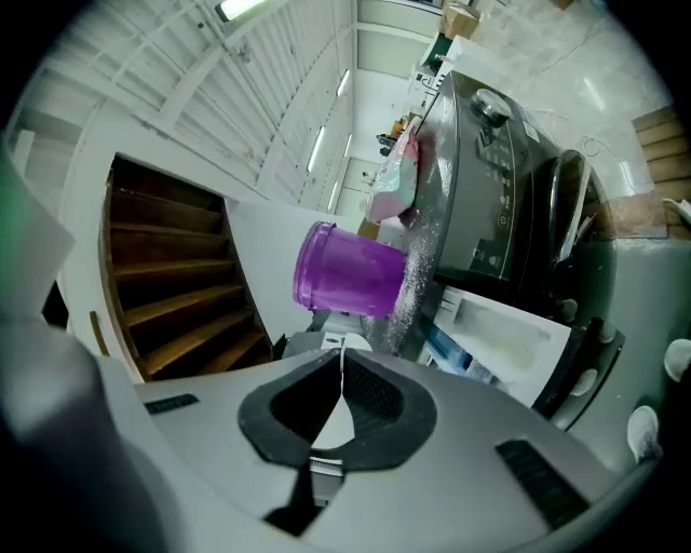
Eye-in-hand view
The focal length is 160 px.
Next, the distance between the tub at <348, 271> and pixel <339, 180>.
about 531.6 centimetres
Next, the distance between pixel <404, 241> and pixel <281, 143>.
about 301.8 centimetres
Next, the distance between pixel <333, 345> and pixel <232, 268>.
about 147.8 centimetres
Next, the distance between pixel <375, 334> and pixel <405, 346>.
about 14.9 centimetres
The tub at <348, 271> vs pixel <339, 180>: is the first one nearer the camera? (Y/N)
Y
How far back from the lens is pixel <404, 241>?
about 29.6 centimetres
What's the depth of pixel <375, 334> in this frame?
about 32.8 centimetres
Determine whether pixel <405, 346> is positioned farther from the camera than pixel <232, 268>. (Y/N)
N
